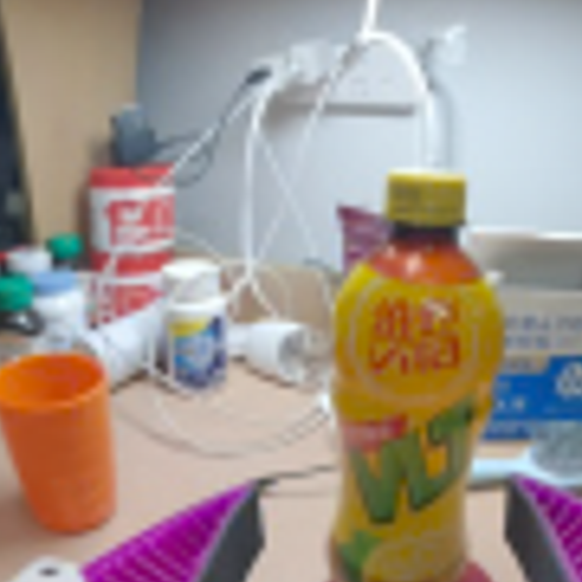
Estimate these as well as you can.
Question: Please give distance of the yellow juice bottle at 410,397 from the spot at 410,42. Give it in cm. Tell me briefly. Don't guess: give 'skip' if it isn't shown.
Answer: Around 56.4cm.

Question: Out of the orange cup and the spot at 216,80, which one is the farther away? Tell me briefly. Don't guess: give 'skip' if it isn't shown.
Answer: The more distant is the spot at 216,80.

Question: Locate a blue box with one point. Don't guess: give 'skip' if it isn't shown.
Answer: 552,339

